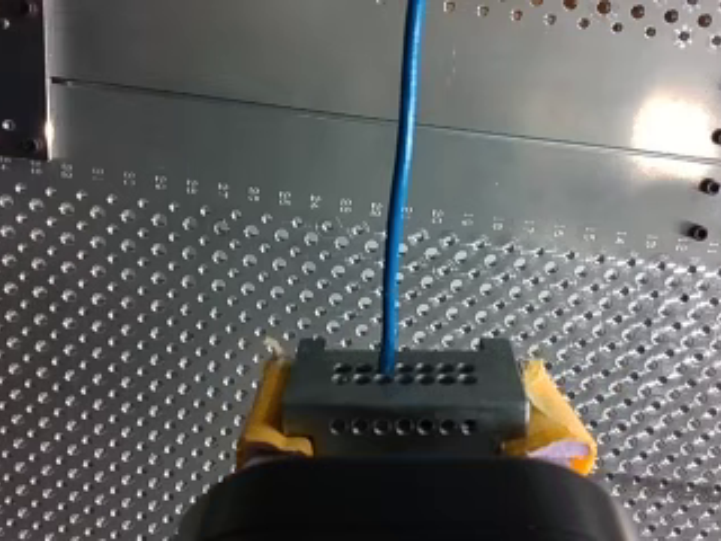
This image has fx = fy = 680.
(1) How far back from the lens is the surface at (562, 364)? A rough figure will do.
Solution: The depth is 18 in.
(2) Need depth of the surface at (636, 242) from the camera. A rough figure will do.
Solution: That's 17 in.
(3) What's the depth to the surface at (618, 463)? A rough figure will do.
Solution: About 19 in.
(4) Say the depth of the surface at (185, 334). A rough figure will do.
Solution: Its depth is about 19 in.
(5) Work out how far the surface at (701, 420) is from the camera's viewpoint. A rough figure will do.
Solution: Its depth is about 18 in.
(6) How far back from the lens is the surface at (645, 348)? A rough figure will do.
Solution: Somewhere near 18 in.
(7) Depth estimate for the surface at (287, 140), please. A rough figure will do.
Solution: The camera is 17 in from the surface at (287, 140).
